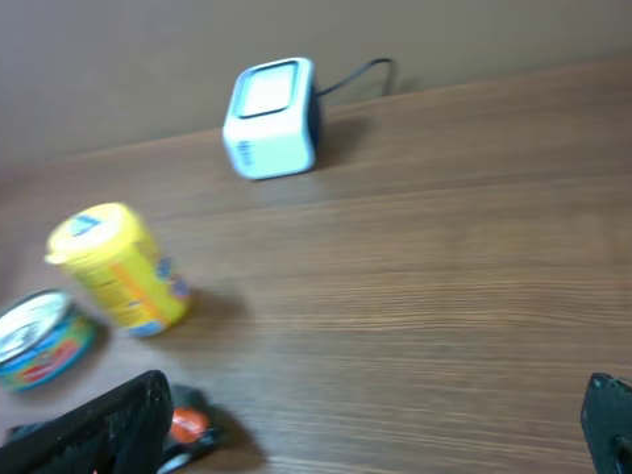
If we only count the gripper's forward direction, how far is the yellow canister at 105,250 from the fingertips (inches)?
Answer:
7
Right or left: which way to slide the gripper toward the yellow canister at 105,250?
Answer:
left
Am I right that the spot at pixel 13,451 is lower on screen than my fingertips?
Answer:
yes
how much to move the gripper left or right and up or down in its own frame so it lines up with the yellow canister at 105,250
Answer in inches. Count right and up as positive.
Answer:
[-7, -2]
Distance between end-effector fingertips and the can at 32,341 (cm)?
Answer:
33
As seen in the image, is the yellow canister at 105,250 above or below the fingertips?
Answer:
above
